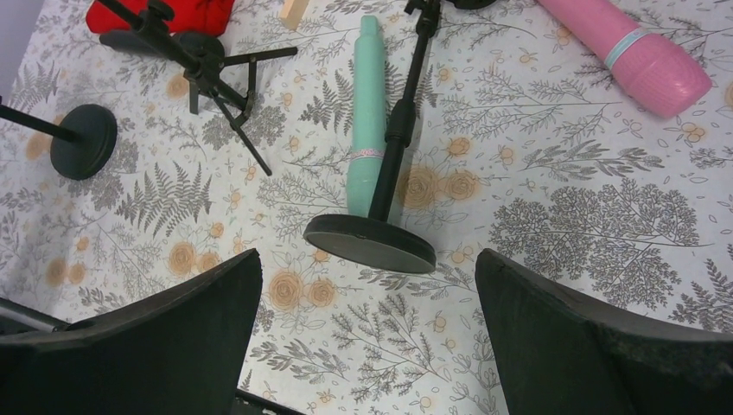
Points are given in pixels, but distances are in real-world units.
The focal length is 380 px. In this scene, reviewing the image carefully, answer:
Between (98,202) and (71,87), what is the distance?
0.22 metres

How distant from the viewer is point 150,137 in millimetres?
500

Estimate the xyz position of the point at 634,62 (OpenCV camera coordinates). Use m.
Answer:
(0.210, -0.118, 0.293)

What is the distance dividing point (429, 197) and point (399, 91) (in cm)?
12.2

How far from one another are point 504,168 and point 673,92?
13.4 cm

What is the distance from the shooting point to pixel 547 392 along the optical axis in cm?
8.9

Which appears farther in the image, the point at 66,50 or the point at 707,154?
the point at 66,50

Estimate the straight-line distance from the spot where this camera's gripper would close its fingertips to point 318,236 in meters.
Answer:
0.14

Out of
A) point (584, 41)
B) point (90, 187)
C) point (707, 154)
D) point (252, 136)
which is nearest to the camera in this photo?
point (707, 154)

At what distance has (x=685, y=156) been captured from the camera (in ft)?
0.99

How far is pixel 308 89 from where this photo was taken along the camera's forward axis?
434 mm

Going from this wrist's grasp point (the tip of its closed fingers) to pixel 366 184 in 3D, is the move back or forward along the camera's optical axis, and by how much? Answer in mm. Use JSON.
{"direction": "forward", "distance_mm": 189}

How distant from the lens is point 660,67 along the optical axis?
283mm

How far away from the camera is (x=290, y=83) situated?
0.45 metres

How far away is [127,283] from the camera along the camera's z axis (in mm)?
460

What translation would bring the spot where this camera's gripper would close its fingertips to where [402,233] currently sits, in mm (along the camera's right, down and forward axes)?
(24, -3, 116)

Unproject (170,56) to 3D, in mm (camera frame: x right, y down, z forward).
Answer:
(-181, -141, 337)

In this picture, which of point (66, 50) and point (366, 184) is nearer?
point (366, 184)

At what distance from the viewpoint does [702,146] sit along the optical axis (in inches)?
11.75

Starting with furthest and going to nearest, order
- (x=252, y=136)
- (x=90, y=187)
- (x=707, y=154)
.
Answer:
(x=90, y=187)
(x=252, y=136)
(x=707, y=154)

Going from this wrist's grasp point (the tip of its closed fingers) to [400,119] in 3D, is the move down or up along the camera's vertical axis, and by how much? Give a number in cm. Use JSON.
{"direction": "up", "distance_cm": 10.2}

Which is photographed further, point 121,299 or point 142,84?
point 142,84

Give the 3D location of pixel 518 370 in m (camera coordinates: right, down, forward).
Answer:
(0.043, 0.046, 0.107)

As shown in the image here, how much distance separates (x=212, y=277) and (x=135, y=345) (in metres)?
0.04

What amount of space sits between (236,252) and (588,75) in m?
0.40

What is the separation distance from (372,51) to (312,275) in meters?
0.24

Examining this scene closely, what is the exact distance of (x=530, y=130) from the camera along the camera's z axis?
345mm
